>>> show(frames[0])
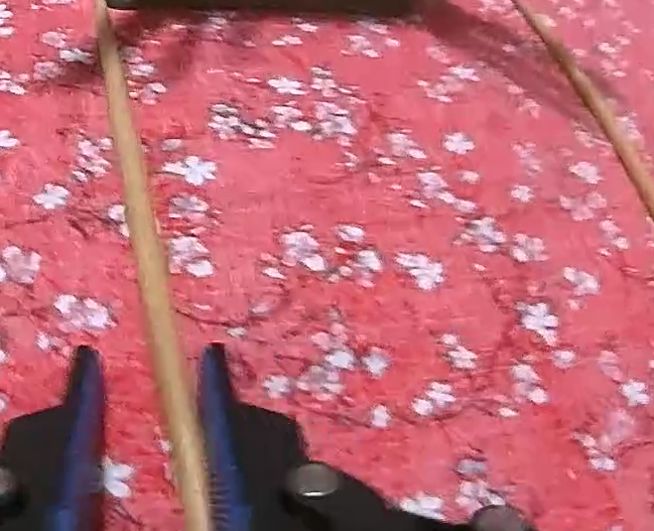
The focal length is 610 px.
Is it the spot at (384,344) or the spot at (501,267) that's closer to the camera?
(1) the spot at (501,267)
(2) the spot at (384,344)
2
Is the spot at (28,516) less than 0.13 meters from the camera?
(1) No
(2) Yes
2
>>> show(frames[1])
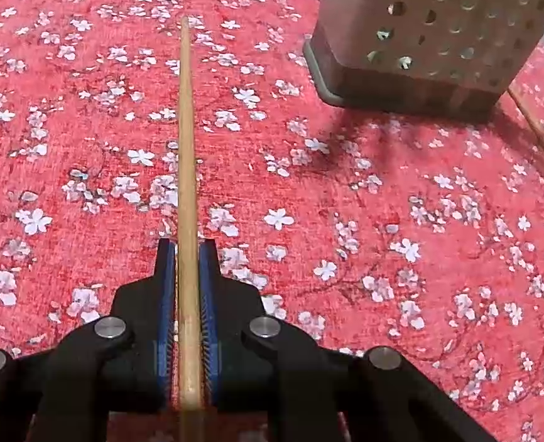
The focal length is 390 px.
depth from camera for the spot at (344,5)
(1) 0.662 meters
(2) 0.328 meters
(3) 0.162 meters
3
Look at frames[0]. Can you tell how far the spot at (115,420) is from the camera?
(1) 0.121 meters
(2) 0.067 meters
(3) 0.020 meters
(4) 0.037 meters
1
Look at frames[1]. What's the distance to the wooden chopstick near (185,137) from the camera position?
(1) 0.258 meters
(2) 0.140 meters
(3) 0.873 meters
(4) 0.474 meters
2
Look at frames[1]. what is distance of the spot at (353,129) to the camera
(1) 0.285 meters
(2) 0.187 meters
2
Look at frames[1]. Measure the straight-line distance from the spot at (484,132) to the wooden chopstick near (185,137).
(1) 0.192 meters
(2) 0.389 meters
1
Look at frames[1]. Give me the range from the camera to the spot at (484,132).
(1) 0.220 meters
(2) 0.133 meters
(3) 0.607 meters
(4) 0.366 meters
1
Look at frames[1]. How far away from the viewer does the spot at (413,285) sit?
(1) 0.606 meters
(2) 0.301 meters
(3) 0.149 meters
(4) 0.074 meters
3
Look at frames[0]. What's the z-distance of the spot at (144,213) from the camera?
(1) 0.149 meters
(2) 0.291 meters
1
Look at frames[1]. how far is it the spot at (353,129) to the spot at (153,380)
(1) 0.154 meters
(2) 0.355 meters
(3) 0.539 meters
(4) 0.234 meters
1
